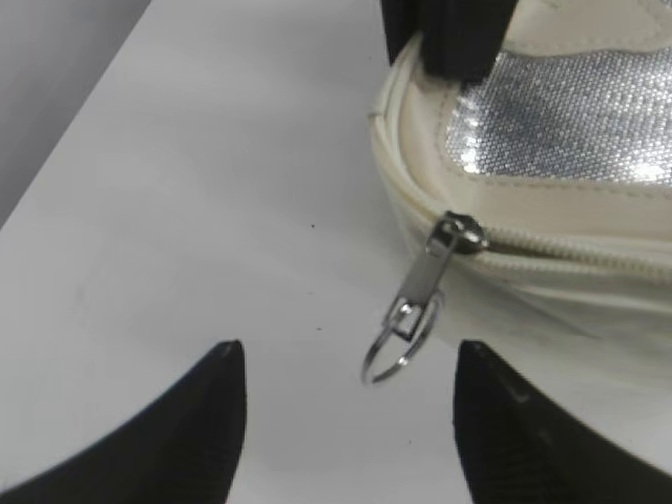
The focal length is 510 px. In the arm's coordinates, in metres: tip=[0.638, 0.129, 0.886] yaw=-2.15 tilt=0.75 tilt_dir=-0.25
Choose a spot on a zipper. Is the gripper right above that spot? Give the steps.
Zipper: at (567, 247)
Where the gripper would land: (419, 400)
Error right in the picture ≈ 0.049 m
Error up in the picture ≈ 0.026 m
Picture right, in the arm's axes = (cos(yaw), sin(yaw)) = (cos(-2.15), sin(-2.15)) = (-0.547, -0.837)
Picture up, in the arm's axes = (-sin(yaw), cos(yaw)) = (0.837, -0.547)
Move = error right × picture right + error up × picture up = 0.049 × (-0.547, -0.837) + 0.026 × (0.837, -0.547) = (-0.005, -0.055) m
Goal = tip + move = (0.638, 0.129) + (-0.005, -0.055) = (0.633, 0.074) m
Distance to move = √((-0.005)² + (-0.055)²) = 0.055 m
Lined up (within 0.02 m)? 0.055 ≥ 0.02, so no
